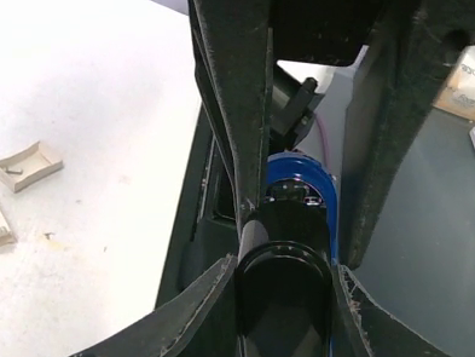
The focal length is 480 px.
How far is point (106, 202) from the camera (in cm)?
47.2
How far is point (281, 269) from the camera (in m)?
0.13
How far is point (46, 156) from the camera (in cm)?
46.3
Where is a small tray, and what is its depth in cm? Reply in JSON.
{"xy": [21, 170], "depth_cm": 44.8}
